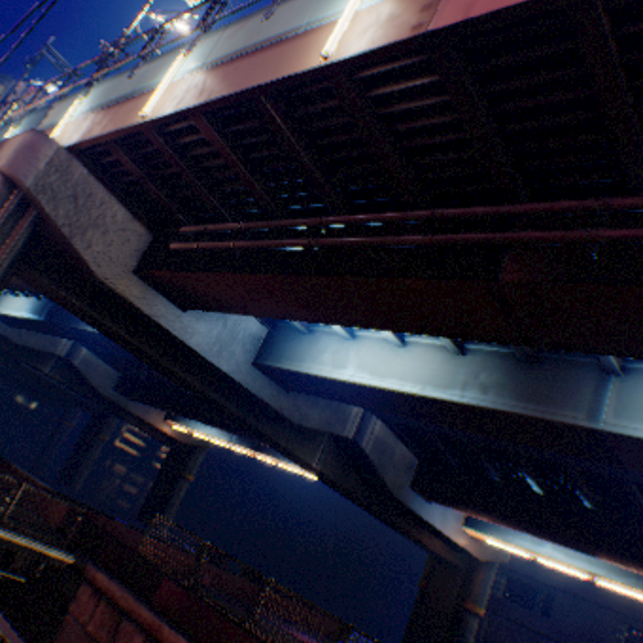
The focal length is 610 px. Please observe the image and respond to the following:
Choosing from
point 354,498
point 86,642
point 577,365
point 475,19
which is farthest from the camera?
point 354,498

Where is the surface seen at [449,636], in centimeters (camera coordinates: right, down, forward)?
(635, 1620, 3360)

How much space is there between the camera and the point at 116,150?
13.8 metres

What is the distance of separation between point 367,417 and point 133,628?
12066mm

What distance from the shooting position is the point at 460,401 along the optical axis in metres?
15.2

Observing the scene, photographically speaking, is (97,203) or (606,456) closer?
(606,456)

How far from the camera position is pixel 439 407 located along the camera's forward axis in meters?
16.2

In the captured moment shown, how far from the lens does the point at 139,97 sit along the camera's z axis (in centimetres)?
1328

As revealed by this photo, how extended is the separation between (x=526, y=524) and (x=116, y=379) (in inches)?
1225

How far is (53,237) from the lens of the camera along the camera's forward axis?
601 inches

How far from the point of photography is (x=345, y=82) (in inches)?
355

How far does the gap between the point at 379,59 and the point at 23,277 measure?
1249 cm

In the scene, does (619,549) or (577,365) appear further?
(619,549)

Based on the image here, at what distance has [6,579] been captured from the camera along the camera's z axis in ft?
67.1

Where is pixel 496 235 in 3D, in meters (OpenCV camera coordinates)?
(2.58, -1.34, 9.47)

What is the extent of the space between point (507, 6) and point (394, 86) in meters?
2.37

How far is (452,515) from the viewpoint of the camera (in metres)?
30.5

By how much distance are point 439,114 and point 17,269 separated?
39.9 feet

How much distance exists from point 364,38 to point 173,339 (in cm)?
1187

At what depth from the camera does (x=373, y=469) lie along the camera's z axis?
25.8m

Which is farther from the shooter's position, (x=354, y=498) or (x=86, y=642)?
(x=354, y=498)

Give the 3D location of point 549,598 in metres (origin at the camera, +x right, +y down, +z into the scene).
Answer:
(14.56, 17.96, 43.09)

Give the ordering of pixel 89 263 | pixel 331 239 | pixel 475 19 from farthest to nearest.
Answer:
1. pixel 89 263
2. pixel 331 239
3. pixel 475 19
